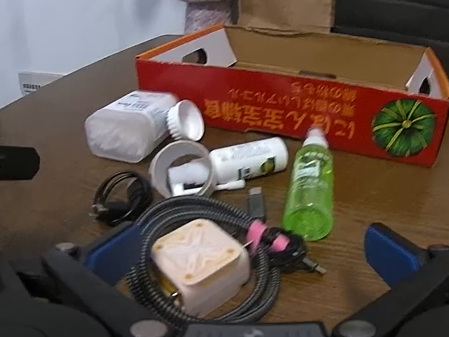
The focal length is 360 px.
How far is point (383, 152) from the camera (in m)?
0.321
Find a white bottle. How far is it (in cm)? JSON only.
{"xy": [249, 160], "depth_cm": 28.0}
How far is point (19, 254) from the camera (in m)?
0.204
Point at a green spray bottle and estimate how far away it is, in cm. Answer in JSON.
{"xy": [309, 184], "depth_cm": 23.8}
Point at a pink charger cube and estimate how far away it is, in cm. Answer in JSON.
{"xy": [202, 268], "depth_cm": 16.7}
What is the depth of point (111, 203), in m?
0.243
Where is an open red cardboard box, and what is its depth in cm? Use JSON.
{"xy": [302, 112], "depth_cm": 33.2}
